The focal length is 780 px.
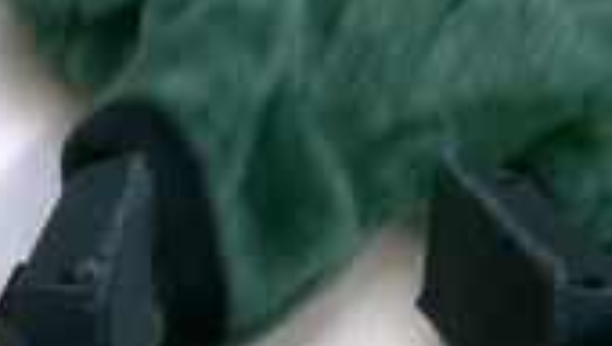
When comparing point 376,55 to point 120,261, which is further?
point 376,55

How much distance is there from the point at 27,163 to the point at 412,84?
0.080 metres

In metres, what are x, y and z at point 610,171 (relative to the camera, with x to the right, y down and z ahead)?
(0.060, 0.000, 0.163)

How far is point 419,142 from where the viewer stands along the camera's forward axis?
0.153 m

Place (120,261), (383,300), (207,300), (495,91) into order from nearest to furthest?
(120,261)
(207,300)
(495,91)
(383,300)

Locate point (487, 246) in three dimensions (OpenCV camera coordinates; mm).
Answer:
(20, 8, 89)

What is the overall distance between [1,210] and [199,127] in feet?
0.202

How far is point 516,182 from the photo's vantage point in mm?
97

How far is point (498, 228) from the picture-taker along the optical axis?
8.7 cm

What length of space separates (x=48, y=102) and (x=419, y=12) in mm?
81

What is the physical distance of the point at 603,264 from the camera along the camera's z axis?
8.0 cm

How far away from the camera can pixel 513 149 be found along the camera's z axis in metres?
0.160

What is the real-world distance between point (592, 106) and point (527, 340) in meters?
0.086

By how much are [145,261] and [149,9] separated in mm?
64

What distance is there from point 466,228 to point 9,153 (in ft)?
0.339

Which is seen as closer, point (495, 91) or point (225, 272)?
point (225, 272)

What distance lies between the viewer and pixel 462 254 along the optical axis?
96 millimetres

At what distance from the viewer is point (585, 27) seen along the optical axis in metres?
0.157

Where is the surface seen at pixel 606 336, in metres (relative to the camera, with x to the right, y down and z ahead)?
(0.028, 0.015, 0.076)

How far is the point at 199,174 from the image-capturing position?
0.369 feet

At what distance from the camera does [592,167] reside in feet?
0.532

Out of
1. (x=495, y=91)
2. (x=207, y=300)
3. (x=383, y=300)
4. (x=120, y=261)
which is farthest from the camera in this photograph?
(x=383, y=300)
